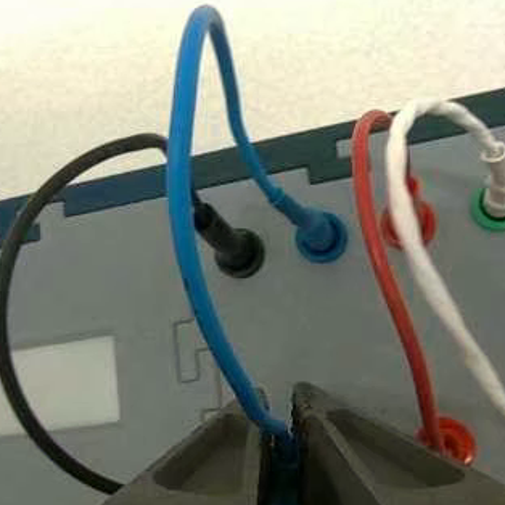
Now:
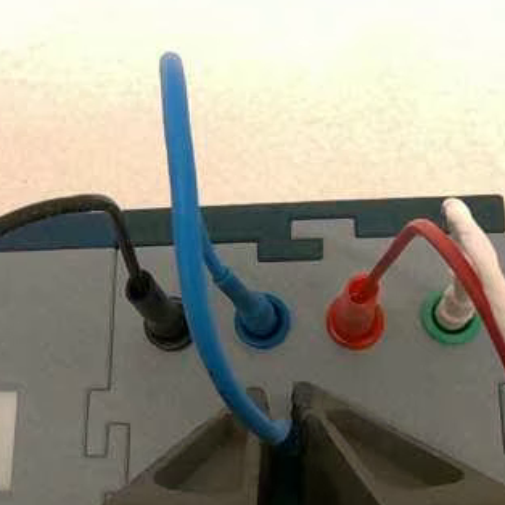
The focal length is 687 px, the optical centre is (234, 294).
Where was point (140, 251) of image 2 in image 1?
[201, 191]
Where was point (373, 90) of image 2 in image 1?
[407, 9]
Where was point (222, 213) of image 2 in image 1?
[272, 145]
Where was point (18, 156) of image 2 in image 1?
[81, 135]
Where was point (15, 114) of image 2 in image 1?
[72, 97]
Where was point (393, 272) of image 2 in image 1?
[436, 173]
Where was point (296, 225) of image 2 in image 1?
[341, 145]
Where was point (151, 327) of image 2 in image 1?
[222, 257]
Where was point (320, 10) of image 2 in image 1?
out of view
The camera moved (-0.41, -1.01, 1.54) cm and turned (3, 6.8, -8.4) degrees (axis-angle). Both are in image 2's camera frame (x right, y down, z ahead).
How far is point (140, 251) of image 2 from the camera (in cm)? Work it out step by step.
In image 1: (201, 191)
Lens distortion: small
Without the rotation = (201, 191) rotated by (-3, -6.8, 8.4) degrees = (132, 217)
Parallax in y = 217 − 251 = -34 px
Pixels from centre = 217 − 294 = -77 px
Depth = (focal length × move down − pixels from centre × move ahead) ÷ parallax = (687 × (-1.01) − (-77) × 1.54) ÷ (-34) = (-693.87 − (-118.58)) ÷ (-34) = -575.29 ÷ (-34) = 16.9 cm
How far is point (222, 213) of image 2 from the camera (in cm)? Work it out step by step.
In image 1: (272, 145)
Lens distortion: small
Without the rotation = (272, 145) rotated by (-3, -6.8, 8.4) degrees = (209, 183)
Parallax in y = 183 − 213 = -30 px
Pixels from centre = 183 − 294 = -111 px
Depth = (focal length × move down − pixels from centre × move ahead) ÷ parallax = (687 × (-1.01) − (-111) × 1.54) ÷ (-30) = (-693.87 − (-170.94)) ÷ (-30) = -522.93 ÷ (-30) = 17.4 cm
